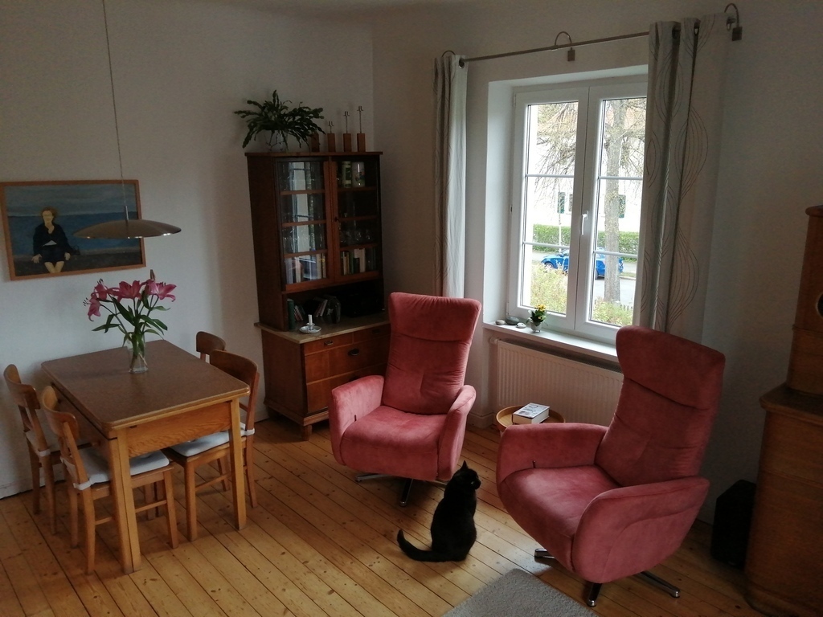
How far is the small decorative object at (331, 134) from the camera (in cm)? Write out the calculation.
Endpoints: (330, 120), (332, 152)
True span ≈ 22.9 cm
Span in pixels = sqrt((332 - 330)^2 + (152 - 120)^2) = 32 px
Focal length ≈ 620 px
Depth = focal length * true span / span in pixels = 620 * 22.9 / 32 = 443.7 cm
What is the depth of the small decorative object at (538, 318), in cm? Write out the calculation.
Endpoints: (540, 304), (534, 332)
True span ≈ 19.3 cm
Span in pixels = sqrt((540 - 534)^2 + (332 - 304)^2) = 29 px
Depth = focal length * true span / span in pixels = 620 * 19.3 / 29 = 412.6 cm
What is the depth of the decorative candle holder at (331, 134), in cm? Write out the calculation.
Endpoints: (330, 120), (332, 152)
True span ≈ 22.1 cm
Span in pixels = sqrt((332 - 330)^2 + (152 - 120)^2) = 32 px
Depth = focal length * true span / span in pixels = 620 * 22.1 / 32 = 428.2 cm
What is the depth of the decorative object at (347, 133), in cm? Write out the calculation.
Endpoints: (346, 110), (348, 152)
True span ≈ 30.7 cm
Span in pixels = sqrt((348 - 346)^2 + (152 - 110)^2) = 42 px
Depth = focal length * true span / span in pixels = 620 * 30.7 / 42 = 453.2 cm
